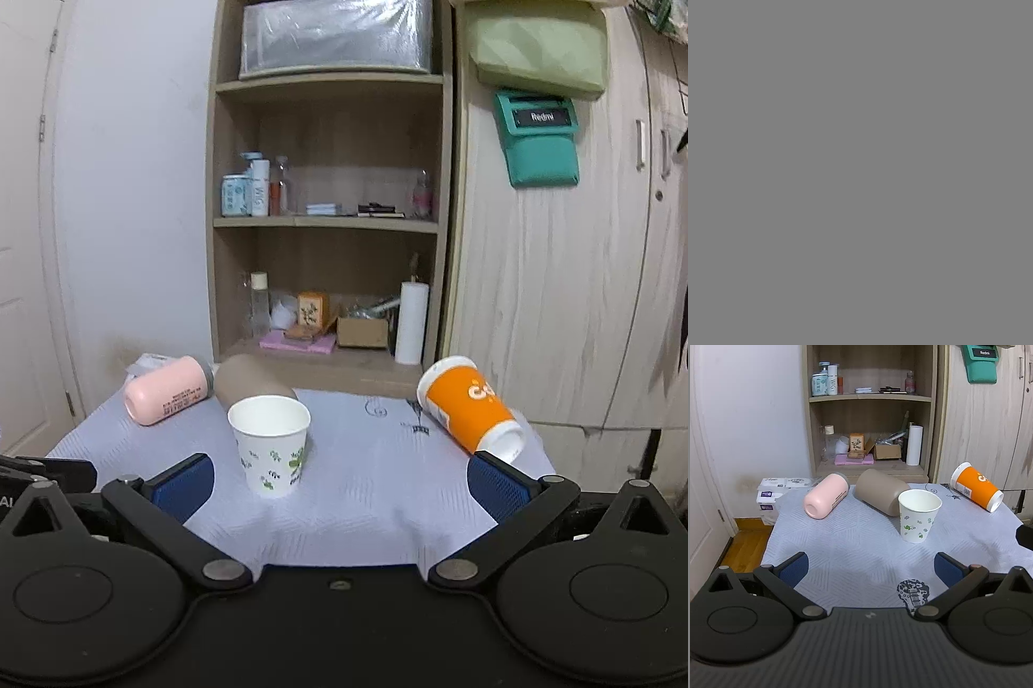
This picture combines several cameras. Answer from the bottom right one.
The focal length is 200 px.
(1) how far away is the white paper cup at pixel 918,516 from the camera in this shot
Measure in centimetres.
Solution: 30.9 centimetres
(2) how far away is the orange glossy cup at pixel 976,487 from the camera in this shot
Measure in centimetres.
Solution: 43.4 centimetres
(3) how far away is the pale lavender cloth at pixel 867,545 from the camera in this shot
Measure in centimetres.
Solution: 34.4 centimetres
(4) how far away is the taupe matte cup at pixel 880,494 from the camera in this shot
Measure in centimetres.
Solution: 39.1 centimetres
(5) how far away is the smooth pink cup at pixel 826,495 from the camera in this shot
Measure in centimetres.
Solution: 38.9 centimetres
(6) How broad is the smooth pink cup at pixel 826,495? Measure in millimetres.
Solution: 60 millimetres
